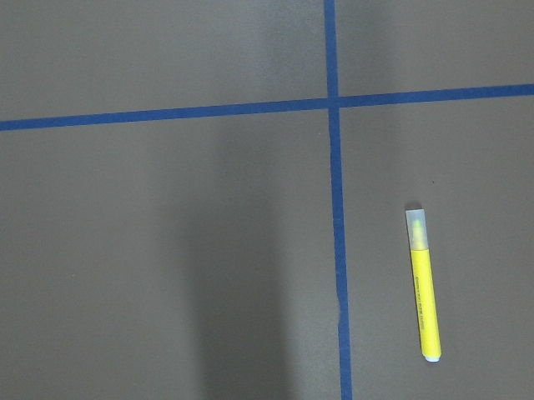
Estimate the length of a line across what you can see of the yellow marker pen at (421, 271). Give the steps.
Physical size ≈ 13.5 cm
Endpoints: (414, 210), (432, 361)
Size in the image = √((432 − 414)² + (361 − 210)²) = 152 px
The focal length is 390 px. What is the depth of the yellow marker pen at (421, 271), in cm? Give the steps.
Distance from the camera = focal length × physical size / size in the image = 390 × 13.5 / 152 = 34.6 cm
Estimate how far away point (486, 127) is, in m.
0.35
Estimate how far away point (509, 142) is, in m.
0.34
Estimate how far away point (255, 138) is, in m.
0.37
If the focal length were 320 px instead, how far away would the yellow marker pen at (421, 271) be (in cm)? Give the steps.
Distance from the camera = focal length × physical size / size in the image = 320 × 13.5 / 152 = 28.4 cm
